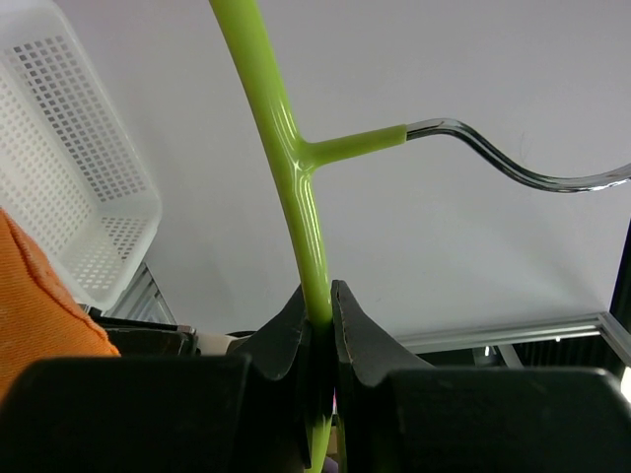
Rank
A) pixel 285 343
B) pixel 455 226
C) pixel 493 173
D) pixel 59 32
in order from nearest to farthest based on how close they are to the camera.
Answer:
pixel 285 343 < pixel 59 32 < pixel 493 173 < pixel 455 226

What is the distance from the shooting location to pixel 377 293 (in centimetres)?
79.6

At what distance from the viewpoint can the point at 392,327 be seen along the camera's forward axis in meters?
0.844

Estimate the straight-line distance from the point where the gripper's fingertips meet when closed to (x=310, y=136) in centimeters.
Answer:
51.2

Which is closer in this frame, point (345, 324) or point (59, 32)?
point (345, 324)

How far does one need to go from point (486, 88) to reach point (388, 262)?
0.347 metres

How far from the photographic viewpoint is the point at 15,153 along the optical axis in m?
0.518

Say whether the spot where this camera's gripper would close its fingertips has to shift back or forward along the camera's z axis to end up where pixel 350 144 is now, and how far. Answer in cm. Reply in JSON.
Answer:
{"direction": "back", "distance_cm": 5.5}

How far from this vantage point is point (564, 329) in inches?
31.46

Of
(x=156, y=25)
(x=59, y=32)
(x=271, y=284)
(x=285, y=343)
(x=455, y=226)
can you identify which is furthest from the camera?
(x=271, y=284)

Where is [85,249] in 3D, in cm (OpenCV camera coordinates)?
(-36.9, 2.0, 59.8)

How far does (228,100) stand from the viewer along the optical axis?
0.602m

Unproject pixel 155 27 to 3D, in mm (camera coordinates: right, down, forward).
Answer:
(-241, -306, 555)

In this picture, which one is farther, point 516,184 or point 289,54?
point 516,184

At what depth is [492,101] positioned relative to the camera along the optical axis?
0.586 metres

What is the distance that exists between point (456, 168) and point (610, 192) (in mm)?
273

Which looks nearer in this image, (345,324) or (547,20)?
(345,324)

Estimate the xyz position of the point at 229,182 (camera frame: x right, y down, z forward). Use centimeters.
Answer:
(-16.1, -9.6, 67.7)

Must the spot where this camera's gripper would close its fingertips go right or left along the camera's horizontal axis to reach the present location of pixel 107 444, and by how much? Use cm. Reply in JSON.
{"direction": "left", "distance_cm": 1.8}

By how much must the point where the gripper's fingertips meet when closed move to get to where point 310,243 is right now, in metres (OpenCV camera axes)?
(-0.003, -0.018, -0.056)

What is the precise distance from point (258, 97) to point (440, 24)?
0.564 metres

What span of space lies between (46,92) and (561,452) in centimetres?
70.1

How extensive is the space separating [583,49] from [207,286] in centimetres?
76.1

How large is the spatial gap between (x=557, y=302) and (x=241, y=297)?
2.156ft

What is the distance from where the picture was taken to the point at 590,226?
2.267 ft

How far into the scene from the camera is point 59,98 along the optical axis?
55.6 cm

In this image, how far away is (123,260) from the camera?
0.579m
